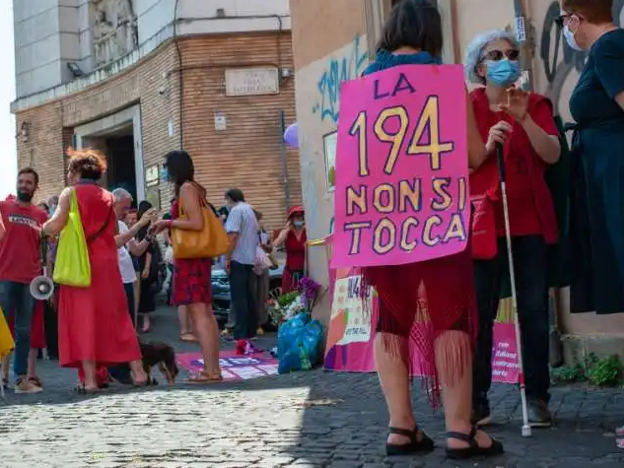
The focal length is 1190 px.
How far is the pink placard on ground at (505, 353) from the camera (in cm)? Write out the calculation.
Edges: (505, 323), (505, 383)
True span ≈ 34.5 cm
Span in the image = 383 - 323 = 60 px
Depth = focal length × true span / span in the image = 1190 × 34.5 / 60 = 684.2 cm
